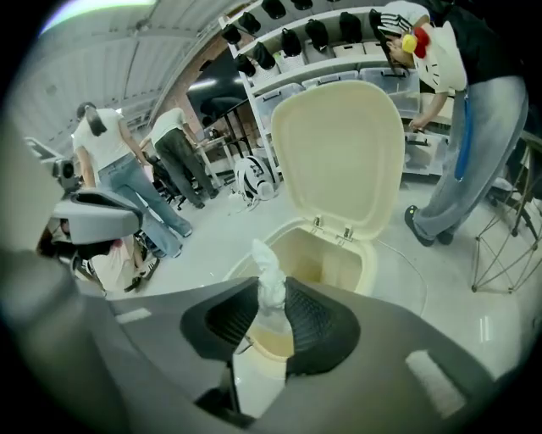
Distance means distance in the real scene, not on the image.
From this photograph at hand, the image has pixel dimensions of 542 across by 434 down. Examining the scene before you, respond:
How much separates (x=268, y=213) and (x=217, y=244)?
48.9 centimetres

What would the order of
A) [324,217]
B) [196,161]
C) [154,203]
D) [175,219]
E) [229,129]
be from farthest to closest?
1. [229,129]
2. [196,161]
3. [175,219]
4. [154,203]
5. [324,217]

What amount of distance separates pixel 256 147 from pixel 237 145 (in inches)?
13.77

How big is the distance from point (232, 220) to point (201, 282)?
0.591 meters

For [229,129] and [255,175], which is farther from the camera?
[229,129]

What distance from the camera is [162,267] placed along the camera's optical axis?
0.897 metres

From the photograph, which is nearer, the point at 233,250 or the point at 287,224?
the point at 287,224

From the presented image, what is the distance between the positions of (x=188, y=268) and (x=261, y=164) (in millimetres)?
1093

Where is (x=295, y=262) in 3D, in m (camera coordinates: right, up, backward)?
(0.058, -0.125, -0.333)

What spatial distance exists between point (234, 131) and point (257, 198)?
139.0 cm

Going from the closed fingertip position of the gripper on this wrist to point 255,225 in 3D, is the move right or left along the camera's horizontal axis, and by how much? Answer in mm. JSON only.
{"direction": "left", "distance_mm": 138}

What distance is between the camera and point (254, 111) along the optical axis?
101.1cm

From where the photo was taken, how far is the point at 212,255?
87.0 cm

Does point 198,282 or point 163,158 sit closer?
point 198,282

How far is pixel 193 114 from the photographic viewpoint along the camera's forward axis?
6.421 ft

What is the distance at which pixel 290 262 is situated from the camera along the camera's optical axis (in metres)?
0.326

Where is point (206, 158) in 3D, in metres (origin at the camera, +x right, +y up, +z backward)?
(-1.138, 0.971, -1.906)

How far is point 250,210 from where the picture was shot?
1191 millimetres

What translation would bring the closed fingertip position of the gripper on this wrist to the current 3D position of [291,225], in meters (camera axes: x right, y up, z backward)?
(0.049, 0.033, -0.187)

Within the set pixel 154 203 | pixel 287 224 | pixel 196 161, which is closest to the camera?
pixel 287 224

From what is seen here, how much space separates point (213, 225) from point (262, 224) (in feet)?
1.753

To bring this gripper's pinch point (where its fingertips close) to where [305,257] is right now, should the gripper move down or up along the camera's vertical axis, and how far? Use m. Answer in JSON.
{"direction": "down", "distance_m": 0.055}

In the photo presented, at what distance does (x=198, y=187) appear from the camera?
213.6 cm

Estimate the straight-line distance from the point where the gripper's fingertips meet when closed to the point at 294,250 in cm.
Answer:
22.0

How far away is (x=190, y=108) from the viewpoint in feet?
6.171

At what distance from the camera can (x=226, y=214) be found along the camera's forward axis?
1.275 meters

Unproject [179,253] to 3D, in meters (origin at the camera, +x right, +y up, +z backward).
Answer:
(-0.839, -0.325, -0.961)
